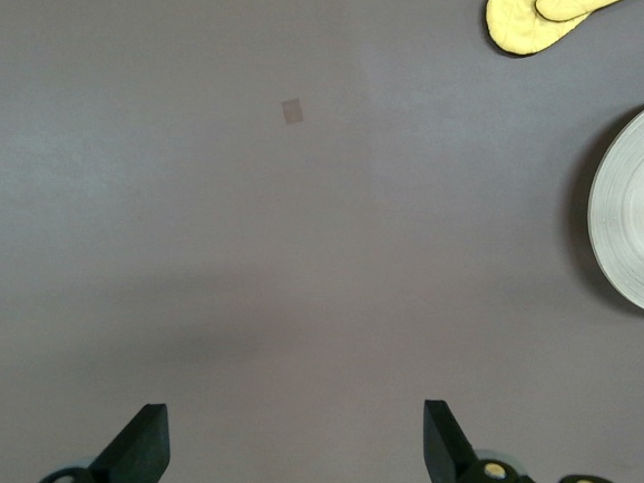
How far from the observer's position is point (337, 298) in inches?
23.56

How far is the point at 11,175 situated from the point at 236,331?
37.2 cm

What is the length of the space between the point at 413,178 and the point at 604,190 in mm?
238

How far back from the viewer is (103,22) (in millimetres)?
560

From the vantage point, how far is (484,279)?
59.2 centimetres

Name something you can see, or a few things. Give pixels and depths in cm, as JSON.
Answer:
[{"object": "yellow quilted oven mitt", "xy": [567, 9], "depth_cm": 52.5}]

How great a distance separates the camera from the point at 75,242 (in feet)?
1.96

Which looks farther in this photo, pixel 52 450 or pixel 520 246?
pixel 52 450

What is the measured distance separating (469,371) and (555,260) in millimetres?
194

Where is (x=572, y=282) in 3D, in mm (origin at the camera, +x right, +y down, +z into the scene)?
(346, 56, 591)

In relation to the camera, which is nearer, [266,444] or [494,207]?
[494,207]

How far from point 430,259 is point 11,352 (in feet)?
2.01

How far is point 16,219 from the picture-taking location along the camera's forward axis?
0.59m

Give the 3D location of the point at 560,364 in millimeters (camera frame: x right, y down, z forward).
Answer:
(341, 176, 606)

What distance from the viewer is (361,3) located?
1.806 ft

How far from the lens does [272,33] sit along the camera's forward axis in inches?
21.94

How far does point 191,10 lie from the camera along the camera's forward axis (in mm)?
556
